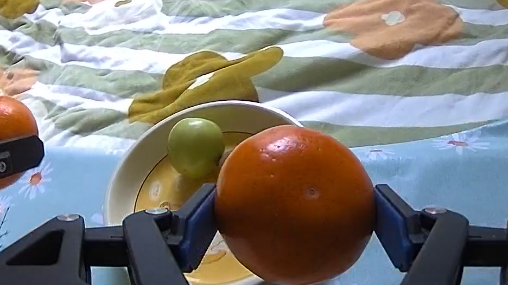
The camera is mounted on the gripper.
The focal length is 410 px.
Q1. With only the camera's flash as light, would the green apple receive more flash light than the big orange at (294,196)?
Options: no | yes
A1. no

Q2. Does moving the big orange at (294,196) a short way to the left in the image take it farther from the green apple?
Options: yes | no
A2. no

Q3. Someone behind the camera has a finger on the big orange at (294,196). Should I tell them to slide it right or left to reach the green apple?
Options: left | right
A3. left

